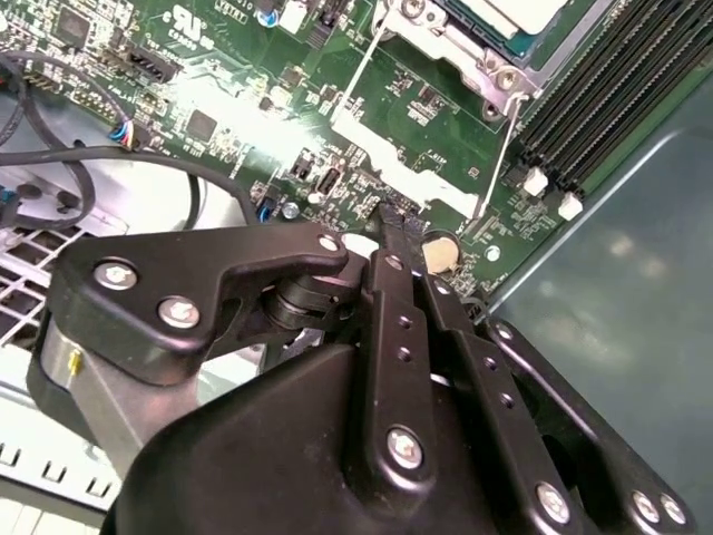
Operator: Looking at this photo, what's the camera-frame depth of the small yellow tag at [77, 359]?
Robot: 70 millimeters
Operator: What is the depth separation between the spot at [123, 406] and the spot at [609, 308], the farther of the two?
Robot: 135 millimeters
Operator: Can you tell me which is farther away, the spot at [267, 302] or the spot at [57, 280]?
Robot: the spot at [267, 302]
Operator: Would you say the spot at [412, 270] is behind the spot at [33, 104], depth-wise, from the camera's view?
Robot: no
